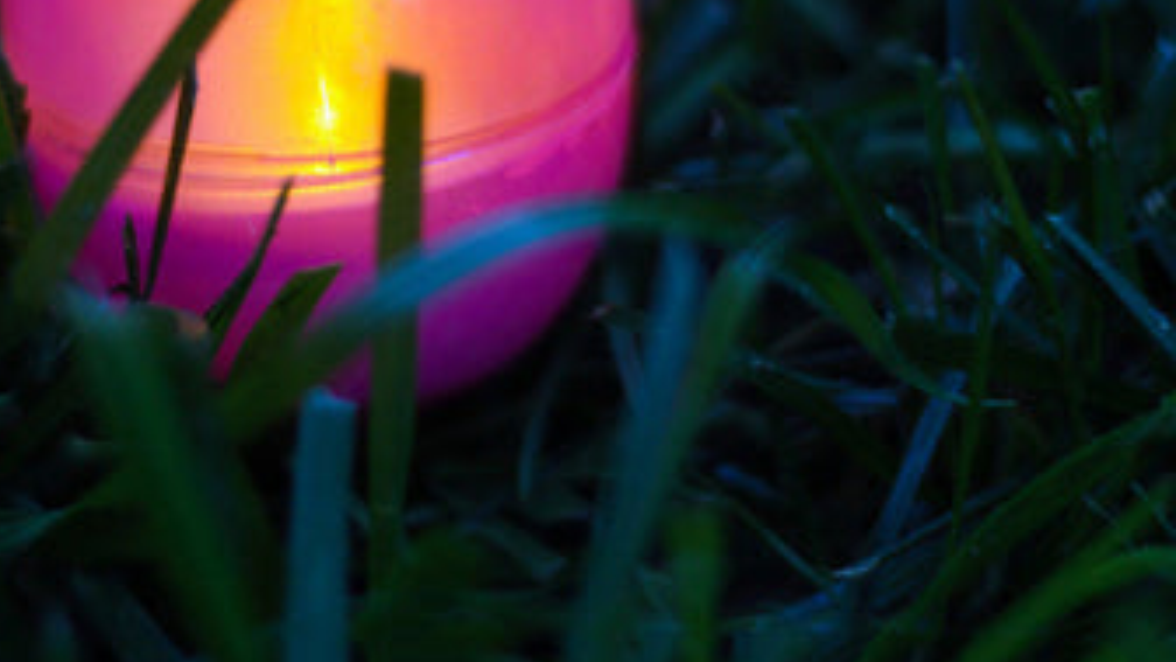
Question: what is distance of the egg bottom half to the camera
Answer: 25.3 cm.

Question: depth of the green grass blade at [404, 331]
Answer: 23.7 cm.

